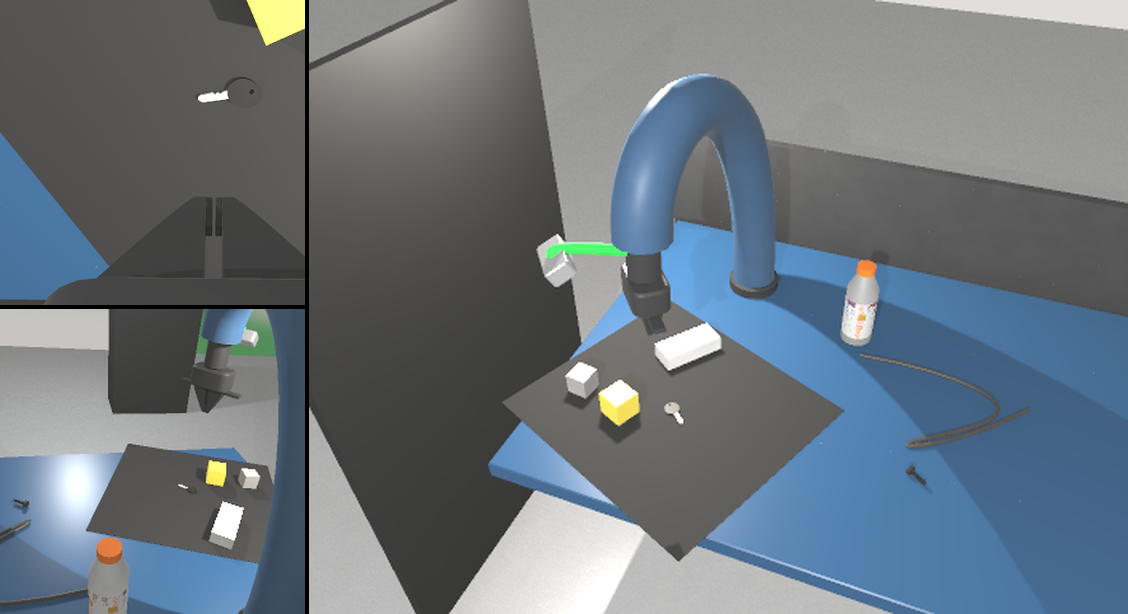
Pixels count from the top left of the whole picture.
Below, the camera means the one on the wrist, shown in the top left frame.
Question: Estimate, in the real 3D scene, the distance from pixel <277, 74> to the key @ <234, 93>.
(A) 9.7 centimetres
(B) 5.8 centimetres
(C) 3.5 centimetres
(D) 2.1 centimetres
Answer: C

Question: What is the distance between the camera and the key @ <234, 93>?
(A) 10.0 centimetres
(B) 5.6 centimetres
(C) 32.7 centimetres
(D) 18.1 centimetres
Answer: C

Question: How far away from the viewer does pixel <36, 295> sit?
(A) 47.6 centimetres
(B) 78.0 centimetres
Answer: A

Question: When you look at this picture and think about how far things are from the camera, which would you say is nearer, pixel <144, 169> or pixel <277, 74>?
(A) pixel <277, 74>
(B) pixel <144, 169>
Answer: A

Question: Pixel <216, 196> — depth?
(A) 73.6 centimetres
(B) 38.2 centimetres
(C) 142.0 centimetres
Answer: B

Question: How much distance separates the camera from pixel <165, 27>?
(A) 31.3 centimetres
(B) 51.1 centimetres
Answer: A

Question: Give me the depth of pixel <46, 14>.
(A) 46.8 centimetres
(B) 32.2 centimetres
Answer: B

Question: From pixel <216, 196>, how far is pixel <46, 14>?
(A) 11.9 centimetres
(B) 19.9 centimetres
Answer: B

